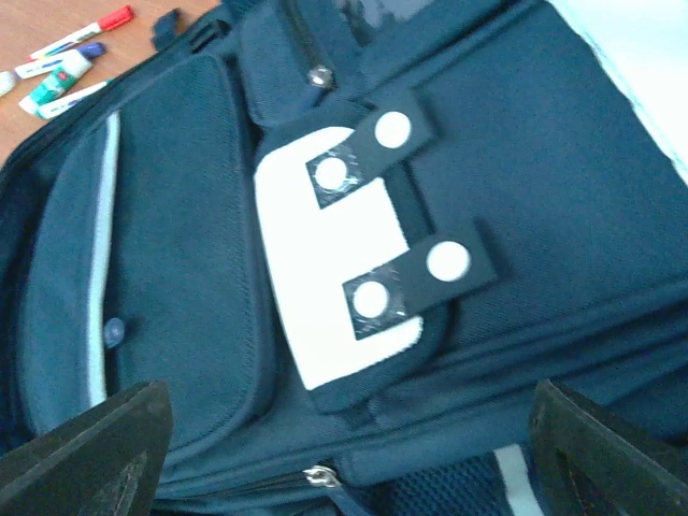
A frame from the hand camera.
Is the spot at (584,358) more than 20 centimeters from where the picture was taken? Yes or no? No
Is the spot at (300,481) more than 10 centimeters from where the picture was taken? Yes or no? Yes
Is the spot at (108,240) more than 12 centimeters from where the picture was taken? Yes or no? Yes
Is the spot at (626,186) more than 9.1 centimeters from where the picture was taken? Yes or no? Yes
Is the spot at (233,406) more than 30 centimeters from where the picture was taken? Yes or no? No
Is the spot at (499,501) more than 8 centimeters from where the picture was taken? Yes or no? Yes
